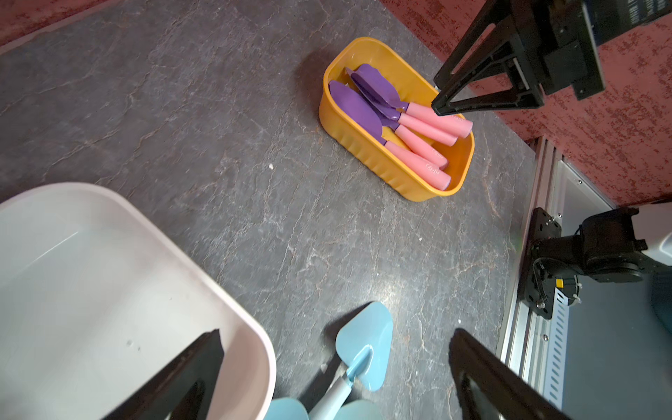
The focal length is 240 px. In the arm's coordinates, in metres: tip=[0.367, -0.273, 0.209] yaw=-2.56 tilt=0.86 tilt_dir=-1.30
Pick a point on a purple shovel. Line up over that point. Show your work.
Purple shovel: at (381, 89)
Where the gripper would land: (277, 313)
Offset right in the image ≈ 0.144 m
Offset up in the image ≈ 0.322 m
Image right, in the arm's axes = (cos(yaw), sin(yaw)) = (cos(-2.56), sin(-2.56)) = (-0.836, -0.549)
Image up, in the arm's axes = (-sin(yaw), cos(yaw)) = (0.549, -0.836)
Move = offset right × image right + offset up × image up = 0.144 × (-0.836, -0.549) + 0.322 × (0.549, -0.836) = (0.056, -0.348) m
New position = tip + move = (0.367, -0.273) + (0.056, -0.348) = (0.423, -0.621) m
Length of the move = √(0.056² + (-0.348)²) = 0.352 m
Lined up before moving (within 0.02 m)? 0.352 ≥ 0.02, so no
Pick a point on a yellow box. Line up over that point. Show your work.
Yellow box: at (365, 50)
Where the gripper would land: (277, 313)
Offset right in the image ≈ 0.105 m
Offset up in the image ≈ 0.362 m
Image right, in the arm's axes = (cos(yaw), sin(yaw)) = (cos(-2.56), sin(-2.56)) = (-0.836, -0.549)
Image up, in the arm's axes = (-sin(yaw), cos(yaw)) = (0.549, -0.836)
Move = offset right × image right + offset up × image up = 0.105 × (-0.836, -0.549) + 0.362 × (0.549, -0.836) = (0.111, -0.360) m
New position = tip + move = (0.367, -0.273) + (0.111, -0.360) = (0.478, -0.633) m
Length of the move = √(0.111² + (-0.360)²) = 0.377 m
Lined up before moving (within 0.02 m)? 0.377 ≥ 0.02, so no
